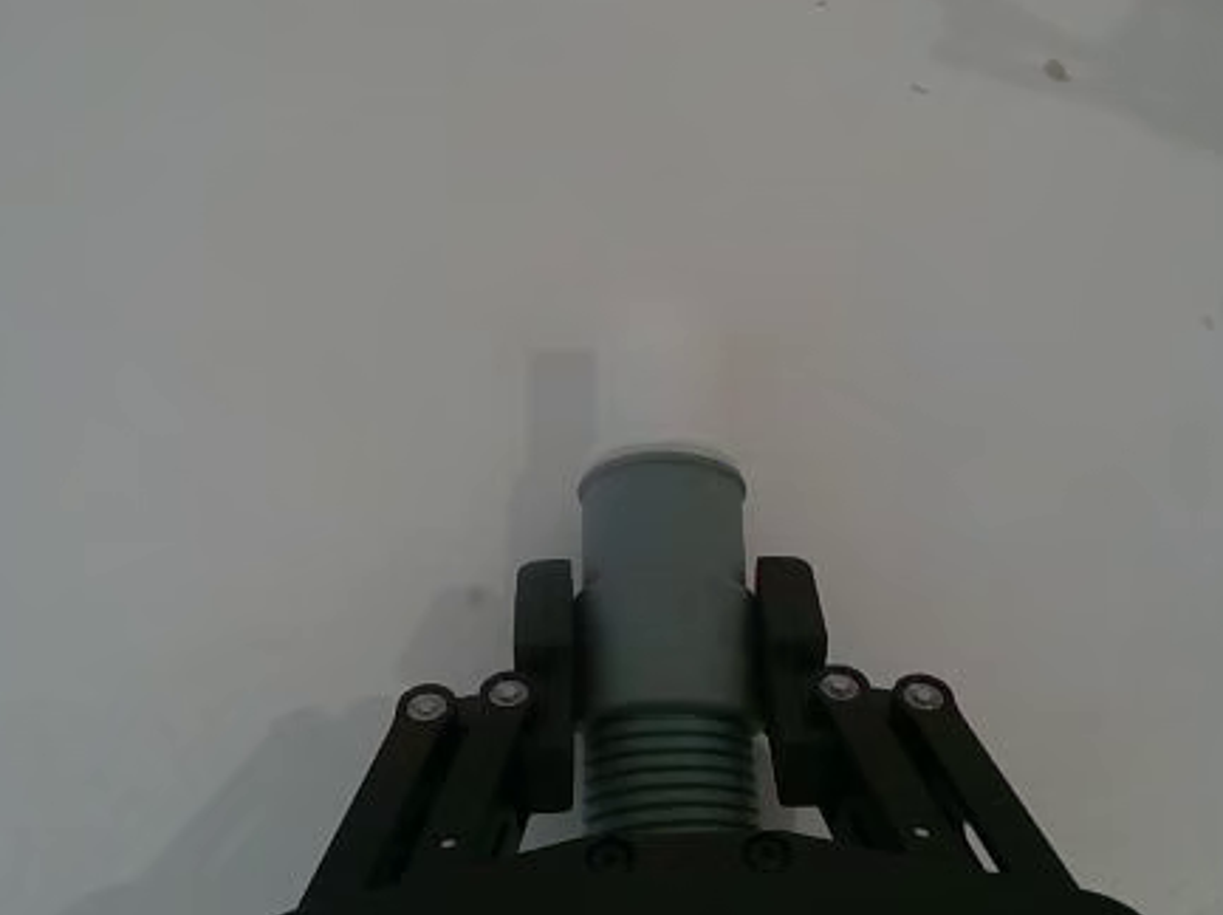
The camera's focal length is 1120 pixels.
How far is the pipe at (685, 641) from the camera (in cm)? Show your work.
True span ≈ 2.3 cm
Edges: (585, 643), (749, 640)
Span in the image = √((749 − 585)² + (643 − 640)²) = 164 px
Distance from the camera = focal length × true span ÷ span in the image = 1120 × 2.3 ÷ 164 = 15.7 cm
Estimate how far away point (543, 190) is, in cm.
21.2
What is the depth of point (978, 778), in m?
0.133
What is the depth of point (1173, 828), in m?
0.164
